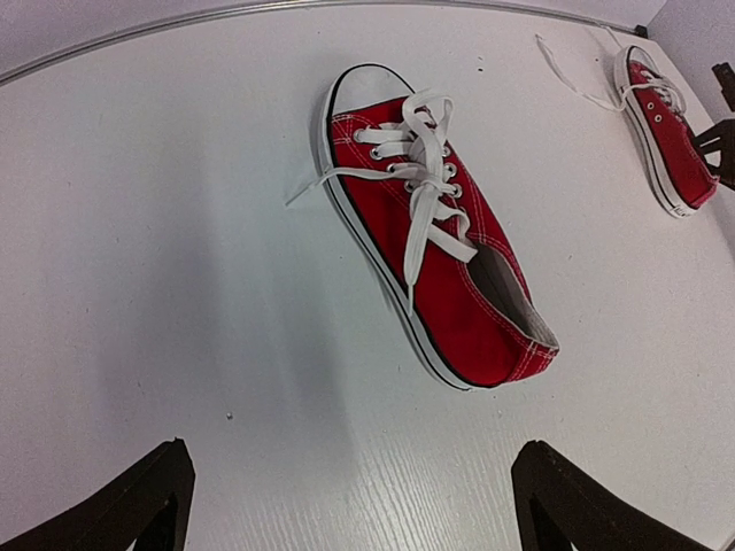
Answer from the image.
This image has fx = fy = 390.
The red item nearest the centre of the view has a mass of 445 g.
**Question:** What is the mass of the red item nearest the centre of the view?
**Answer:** The mass of the red item nearest the centre is 445 g.

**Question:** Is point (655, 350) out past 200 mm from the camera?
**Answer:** yes

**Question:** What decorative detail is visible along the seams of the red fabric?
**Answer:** Lines of pale, contrasting stitching run along the seams.

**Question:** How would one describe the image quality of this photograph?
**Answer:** Somewhat grainy, with uneven lighting.

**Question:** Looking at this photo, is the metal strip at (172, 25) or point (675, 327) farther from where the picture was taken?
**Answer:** The farther one is the metal strip at (172, 25).

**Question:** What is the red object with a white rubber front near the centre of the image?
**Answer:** It is a red lace-up sneaker.

